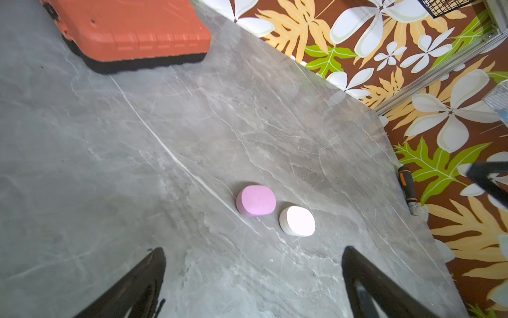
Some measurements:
Q1. Determine if the end effector, advanced 0.079 m along its pointing direction, would still be short of the lilac charging case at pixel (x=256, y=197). (yes/no)
A1. yes

Q2. Within 0.05 m, is the end effector aimed at the lilac charging case? (yes/no)
A2. no

